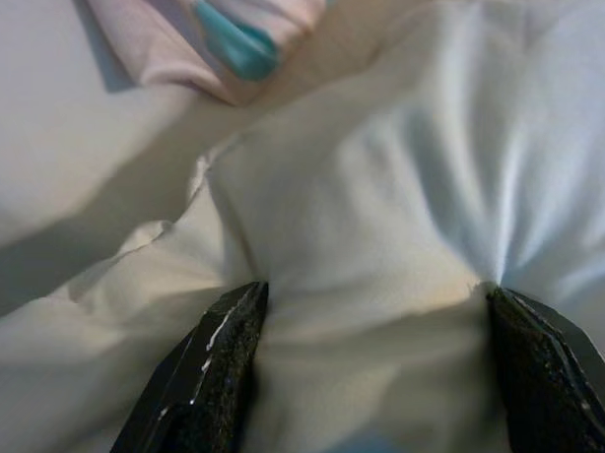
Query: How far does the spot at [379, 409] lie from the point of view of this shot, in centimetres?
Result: Its depth is about 8.2 cm.
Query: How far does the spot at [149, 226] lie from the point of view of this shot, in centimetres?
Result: Its depth is about 12.1 cm.
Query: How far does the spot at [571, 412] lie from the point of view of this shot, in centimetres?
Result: Its depth is about 6.7 cm.
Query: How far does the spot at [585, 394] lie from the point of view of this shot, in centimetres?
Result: Its depth is about 6.5 cm.
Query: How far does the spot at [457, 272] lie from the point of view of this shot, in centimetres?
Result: Its depth is about 9.9 cm.
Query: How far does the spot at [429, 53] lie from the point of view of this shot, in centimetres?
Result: Its depth is about 11.1 cm.
